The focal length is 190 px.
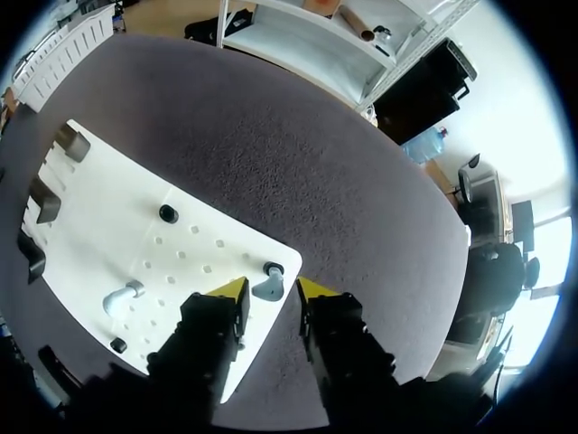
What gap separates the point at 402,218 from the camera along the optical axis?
0.608 ft

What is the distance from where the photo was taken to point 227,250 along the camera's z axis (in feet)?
0.416

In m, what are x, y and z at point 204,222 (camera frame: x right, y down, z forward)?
(-0.051, 0.008, 0.126)

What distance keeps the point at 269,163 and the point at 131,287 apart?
14.3 cm

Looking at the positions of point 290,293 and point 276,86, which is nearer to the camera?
point 290,293

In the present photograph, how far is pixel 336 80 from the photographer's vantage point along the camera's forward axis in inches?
41.98

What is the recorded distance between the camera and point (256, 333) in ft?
0.395

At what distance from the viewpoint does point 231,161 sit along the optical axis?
0.146 metres

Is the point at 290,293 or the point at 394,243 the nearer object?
the point at 290,293

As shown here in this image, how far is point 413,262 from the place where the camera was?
7.09 inches

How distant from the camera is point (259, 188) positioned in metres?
0.148

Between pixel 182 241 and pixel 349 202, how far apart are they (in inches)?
5.61

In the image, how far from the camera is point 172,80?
0.147 meters

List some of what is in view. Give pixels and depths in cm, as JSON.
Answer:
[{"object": "grey-blue earbud", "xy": [269, 287], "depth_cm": 9.7}]

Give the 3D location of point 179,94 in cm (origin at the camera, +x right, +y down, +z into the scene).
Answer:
(-9.8, -11.6, 14.5)

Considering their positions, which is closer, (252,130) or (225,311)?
(225,311)

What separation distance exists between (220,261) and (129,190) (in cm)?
9.1

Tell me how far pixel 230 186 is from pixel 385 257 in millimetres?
161
